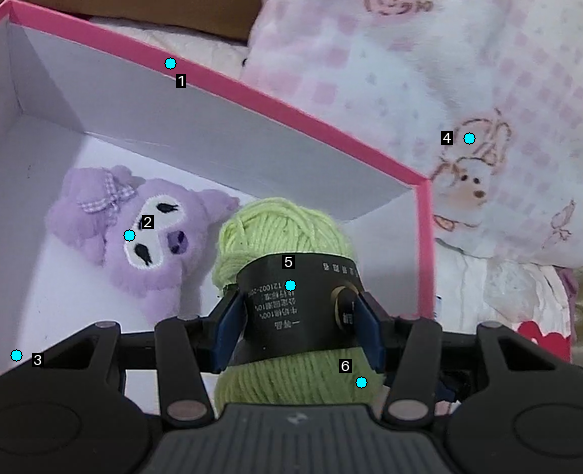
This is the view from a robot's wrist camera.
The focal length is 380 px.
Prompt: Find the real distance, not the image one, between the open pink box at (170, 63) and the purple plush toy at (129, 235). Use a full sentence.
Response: The direct distance between the open pink box at (170, 63) and the purple plush toy at (129, 235) works out to 98 mm.

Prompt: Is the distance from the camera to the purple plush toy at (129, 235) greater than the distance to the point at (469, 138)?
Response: No.

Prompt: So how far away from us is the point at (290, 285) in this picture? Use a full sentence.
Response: Looking through the camera, the point at (290, 285) is about 144 mm away.

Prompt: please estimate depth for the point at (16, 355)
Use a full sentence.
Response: Relative to the camera, the point at (16, 355) sits at a depth of 178 mm.

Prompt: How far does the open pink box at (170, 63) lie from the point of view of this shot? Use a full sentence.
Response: The camera is separated from the open pink box at (170, 63) by 172 mm.

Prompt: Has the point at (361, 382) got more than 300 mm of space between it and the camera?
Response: No.

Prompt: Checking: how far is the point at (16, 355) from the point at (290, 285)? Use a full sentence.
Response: A straight line from the point at (16, 355) to the point at (290, 285) would be 181 mm long.

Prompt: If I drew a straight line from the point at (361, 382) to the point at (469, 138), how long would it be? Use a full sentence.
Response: The actual distance between the point at (361, 382) and the point at (469, 138) is close to 234 mm.

